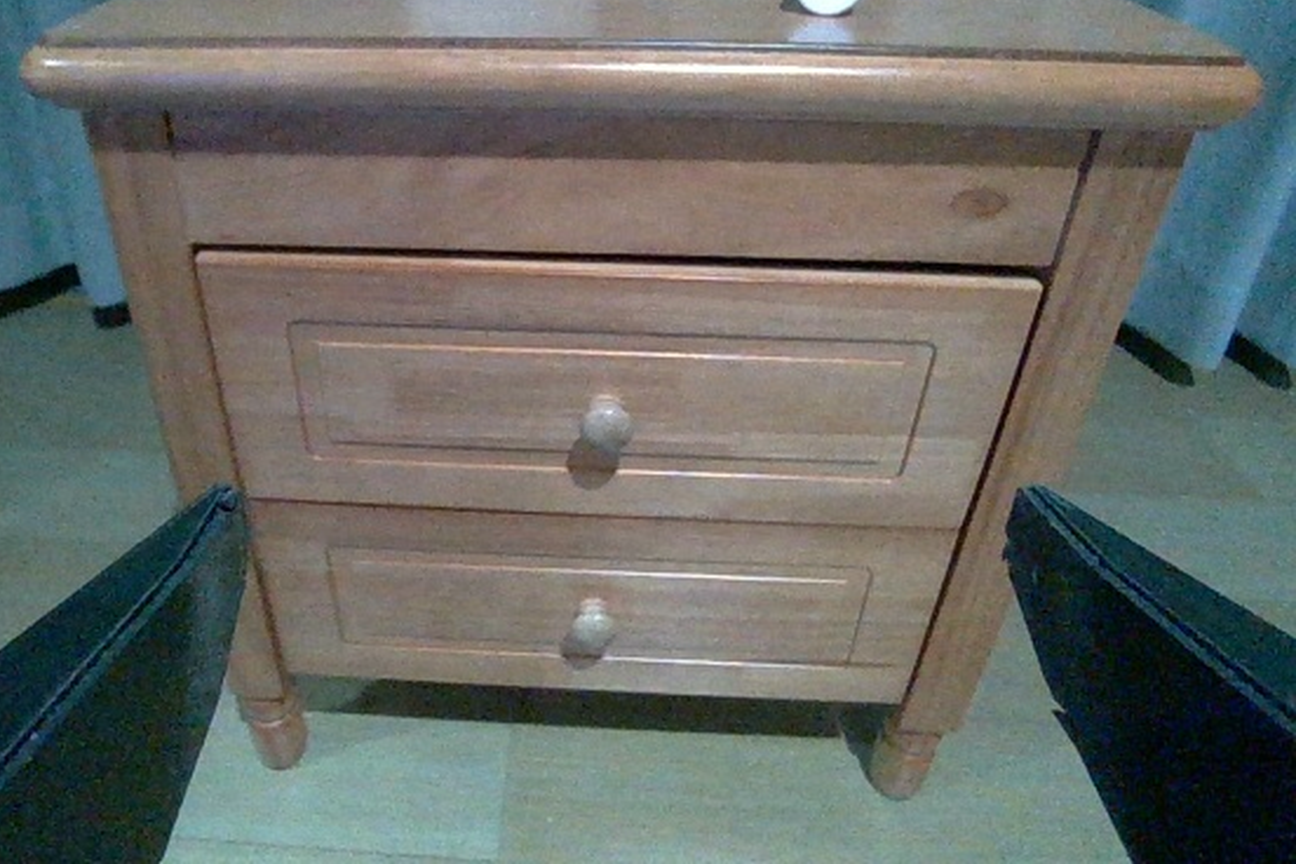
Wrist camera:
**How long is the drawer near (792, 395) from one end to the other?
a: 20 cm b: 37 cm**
b

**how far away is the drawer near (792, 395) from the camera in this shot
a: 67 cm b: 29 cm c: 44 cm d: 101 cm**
c

